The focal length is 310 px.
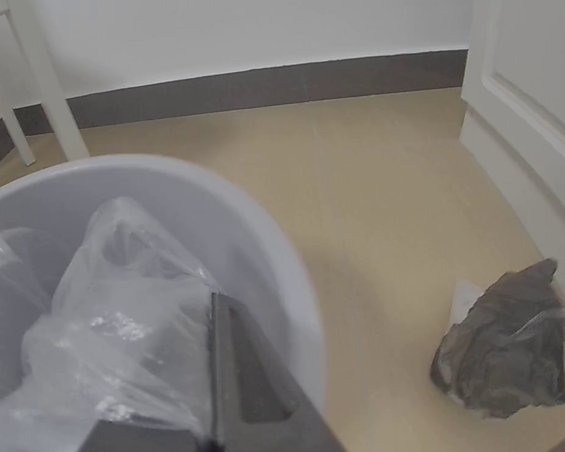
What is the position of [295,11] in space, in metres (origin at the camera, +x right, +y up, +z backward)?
(0.044, 0.417, -0.535)

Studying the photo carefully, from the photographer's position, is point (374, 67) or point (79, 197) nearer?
point (79, 197)

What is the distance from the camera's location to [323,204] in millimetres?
476

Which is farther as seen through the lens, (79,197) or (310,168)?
(310,168)

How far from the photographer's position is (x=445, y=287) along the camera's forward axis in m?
0.375

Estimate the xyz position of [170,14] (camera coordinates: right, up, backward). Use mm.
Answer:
(-215, 423, -510)

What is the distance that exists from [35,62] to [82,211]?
0.827 ft

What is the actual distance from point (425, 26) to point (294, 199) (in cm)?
48.4

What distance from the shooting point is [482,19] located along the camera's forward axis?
36.4 centimetres

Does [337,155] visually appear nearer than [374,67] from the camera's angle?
Yes

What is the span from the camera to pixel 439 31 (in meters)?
0.585

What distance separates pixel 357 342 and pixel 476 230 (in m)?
0.230

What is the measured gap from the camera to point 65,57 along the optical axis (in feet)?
1.778

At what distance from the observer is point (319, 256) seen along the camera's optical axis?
0.417m

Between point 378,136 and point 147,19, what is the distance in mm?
530

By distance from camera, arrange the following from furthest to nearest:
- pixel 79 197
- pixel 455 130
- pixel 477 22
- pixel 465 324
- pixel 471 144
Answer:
pixel 455 130
pixel 471 144
pixel 477 22
pixel 465 324
pixel 79 197

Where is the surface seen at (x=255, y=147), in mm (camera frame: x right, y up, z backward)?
(-49, 148, -586)

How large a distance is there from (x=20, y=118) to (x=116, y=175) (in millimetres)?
817

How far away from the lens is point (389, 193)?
1.586ft

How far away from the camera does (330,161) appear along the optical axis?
1.778 feet

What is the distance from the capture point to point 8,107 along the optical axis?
0.482 m

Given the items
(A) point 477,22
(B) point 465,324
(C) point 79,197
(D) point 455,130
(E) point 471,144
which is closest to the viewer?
(C) point 79,197
